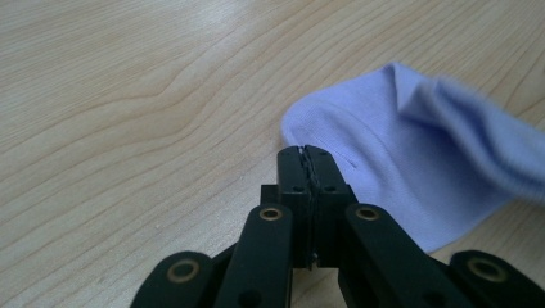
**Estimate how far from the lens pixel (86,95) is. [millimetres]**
approximately 131 mm

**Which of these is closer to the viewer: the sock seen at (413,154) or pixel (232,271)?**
pixel (232,271)

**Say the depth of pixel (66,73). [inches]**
approximately 5.4 in

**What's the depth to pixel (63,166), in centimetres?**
approximately 11.4 cm

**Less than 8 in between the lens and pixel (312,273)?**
yep

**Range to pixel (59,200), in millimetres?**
approximately 107 mm

